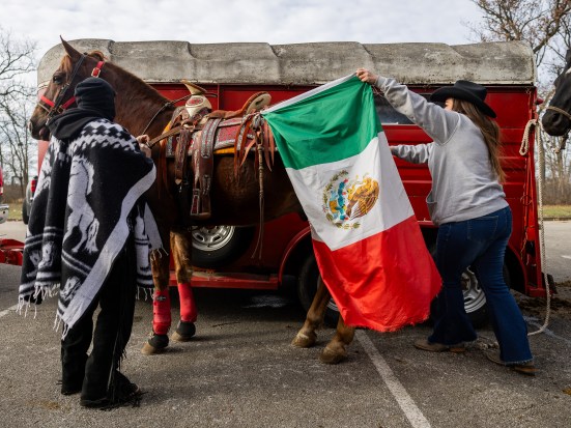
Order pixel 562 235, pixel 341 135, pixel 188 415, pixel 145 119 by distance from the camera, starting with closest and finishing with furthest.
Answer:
pixel 188 415 → pixel 341 135 → pixel 145 119 → pixel 562 235

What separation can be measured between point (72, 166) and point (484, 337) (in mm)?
3498

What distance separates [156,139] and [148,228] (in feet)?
2.22

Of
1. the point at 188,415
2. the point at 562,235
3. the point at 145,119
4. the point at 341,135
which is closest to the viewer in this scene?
the point at 188,415

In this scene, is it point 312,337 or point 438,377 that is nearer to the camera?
point 438,377

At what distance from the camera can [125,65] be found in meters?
4.09

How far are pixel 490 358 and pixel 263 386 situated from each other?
1.70 metres

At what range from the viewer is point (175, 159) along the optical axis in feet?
10.4

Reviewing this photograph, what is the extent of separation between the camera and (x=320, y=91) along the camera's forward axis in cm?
303

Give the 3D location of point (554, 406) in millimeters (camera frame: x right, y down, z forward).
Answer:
(1592, 1139, 2625)

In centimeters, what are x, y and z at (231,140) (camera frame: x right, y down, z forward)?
(-39, -53, 314)

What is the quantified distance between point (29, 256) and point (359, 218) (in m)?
1.98

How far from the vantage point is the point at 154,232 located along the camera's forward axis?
9.36ft

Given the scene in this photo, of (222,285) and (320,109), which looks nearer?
(320,109)

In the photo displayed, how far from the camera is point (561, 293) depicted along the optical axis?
5565 mm

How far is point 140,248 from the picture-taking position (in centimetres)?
258

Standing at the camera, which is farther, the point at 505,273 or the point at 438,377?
the point at 505,273

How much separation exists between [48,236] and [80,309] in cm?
45

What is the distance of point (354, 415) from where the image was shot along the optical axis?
2511 millimetres

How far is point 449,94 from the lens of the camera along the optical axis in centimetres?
310

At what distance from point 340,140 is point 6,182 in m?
43.6

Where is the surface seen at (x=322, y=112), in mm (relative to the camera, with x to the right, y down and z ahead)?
(252, -689, 2990)

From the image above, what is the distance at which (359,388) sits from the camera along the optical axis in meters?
2.86
